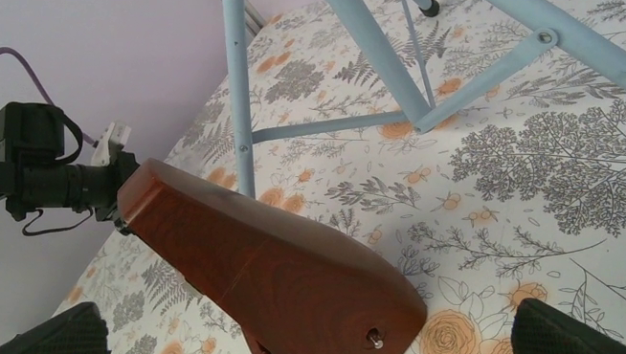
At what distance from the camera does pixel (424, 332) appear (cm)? 28 cm.
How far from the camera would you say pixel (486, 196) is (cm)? 31 cm.
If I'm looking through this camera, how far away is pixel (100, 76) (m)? 0.70 m.
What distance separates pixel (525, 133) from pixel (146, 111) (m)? 0.65 m.
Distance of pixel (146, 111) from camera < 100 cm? Yes.
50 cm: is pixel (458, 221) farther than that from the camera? No.
